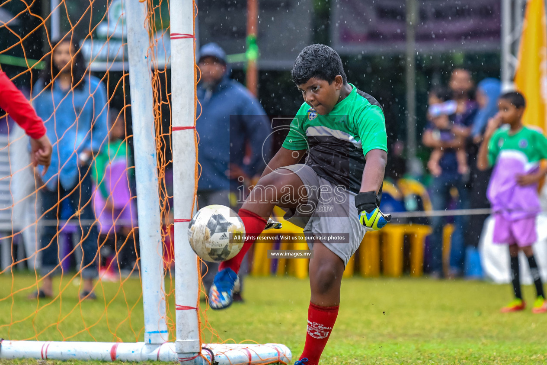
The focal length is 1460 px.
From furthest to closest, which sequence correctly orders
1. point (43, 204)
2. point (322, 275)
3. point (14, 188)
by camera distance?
point (14, 188)
point (43, 204)
point (322, 275)

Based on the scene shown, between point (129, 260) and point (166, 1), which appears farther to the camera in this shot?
point (129, 260)

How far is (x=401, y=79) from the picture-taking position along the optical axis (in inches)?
1204

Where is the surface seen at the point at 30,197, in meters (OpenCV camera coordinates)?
(-3.23, 0.20, 19.43)

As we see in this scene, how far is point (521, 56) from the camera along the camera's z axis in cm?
2030

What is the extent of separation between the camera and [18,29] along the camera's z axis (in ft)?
55.5

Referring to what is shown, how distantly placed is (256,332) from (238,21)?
12.1 meters

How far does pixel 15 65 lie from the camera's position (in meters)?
19.3

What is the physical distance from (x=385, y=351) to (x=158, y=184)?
6.18 feet

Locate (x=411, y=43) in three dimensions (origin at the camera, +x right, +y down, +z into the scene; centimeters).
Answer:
(217, -218, 2297)

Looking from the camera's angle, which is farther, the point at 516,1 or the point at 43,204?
the point at 516,1

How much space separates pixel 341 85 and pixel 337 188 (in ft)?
1.69

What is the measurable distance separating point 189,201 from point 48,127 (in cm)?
717

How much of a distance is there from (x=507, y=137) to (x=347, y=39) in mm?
6900

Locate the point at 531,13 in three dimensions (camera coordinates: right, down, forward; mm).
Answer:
(3566, -2340, 20188)

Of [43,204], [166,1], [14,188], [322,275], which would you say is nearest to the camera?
[322,275]

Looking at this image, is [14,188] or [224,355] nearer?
[224,355]

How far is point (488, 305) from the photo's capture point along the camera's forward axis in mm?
15176

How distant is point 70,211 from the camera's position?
15117 millimetres

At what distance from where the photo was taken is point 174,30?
305 inches

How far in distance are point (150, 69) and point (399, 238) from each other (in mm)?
14286

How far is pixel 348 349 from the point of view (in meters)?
9.70

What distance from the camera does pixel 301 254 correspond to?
9888mm
